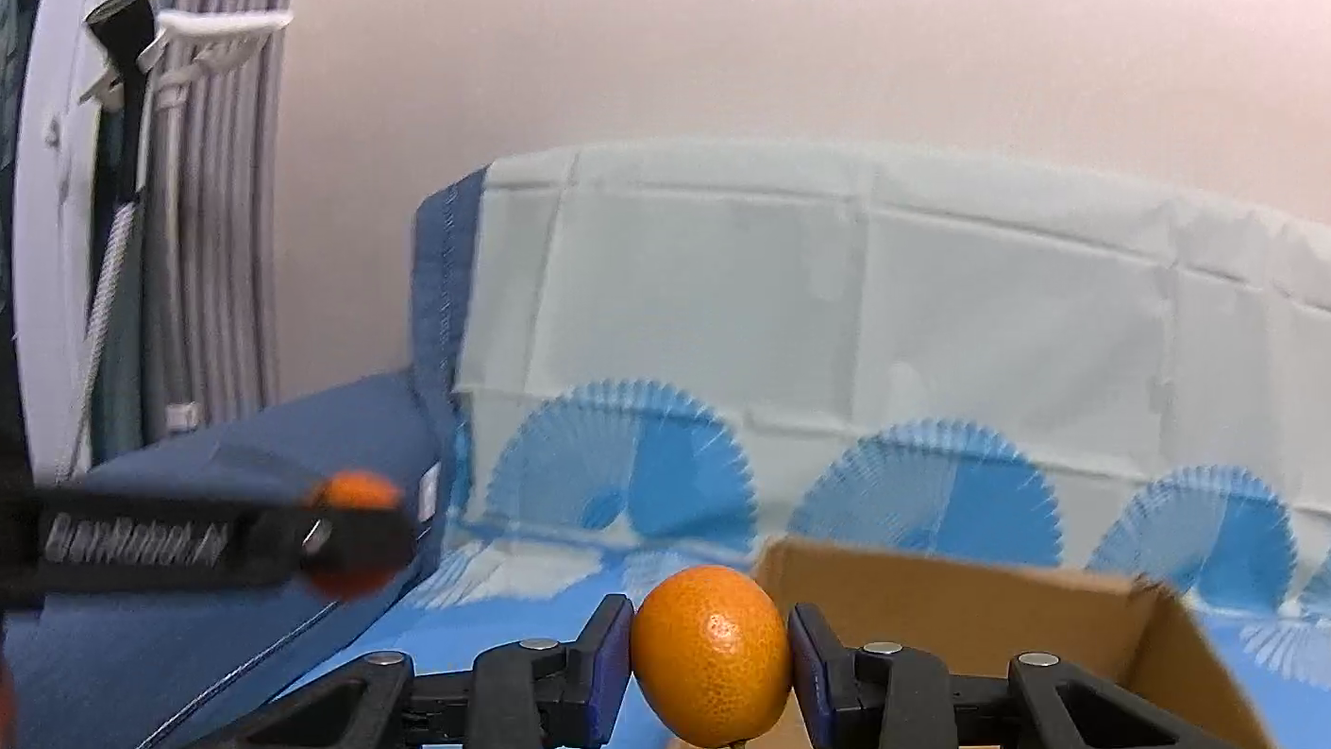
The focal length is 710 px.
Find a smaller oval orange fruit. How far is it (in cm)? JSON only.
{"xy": [711, 662], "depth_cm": 12.1}
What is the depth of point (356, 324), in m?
0.950
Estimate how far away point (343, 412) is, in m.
0.612
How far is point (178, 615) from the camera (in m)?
0.349
